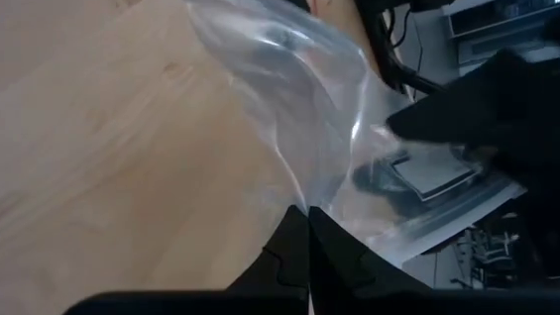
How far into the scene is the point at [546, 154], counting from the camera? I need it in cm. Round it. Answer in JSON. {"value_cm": 16}
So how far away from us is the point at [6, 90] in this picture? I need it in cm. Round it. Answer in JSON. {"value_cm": 15}
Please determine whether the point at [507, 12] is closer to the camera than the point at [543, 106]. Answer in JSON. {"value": false}
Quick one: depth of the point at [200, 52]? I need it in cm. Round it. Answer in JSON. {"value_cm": 26}
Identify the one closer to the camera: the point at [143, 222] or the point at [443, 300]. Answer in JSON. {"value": "point at [443, 300]"}
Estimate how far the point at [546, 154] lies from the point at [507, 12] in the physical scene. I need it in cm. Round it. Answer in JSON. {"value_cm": 550}
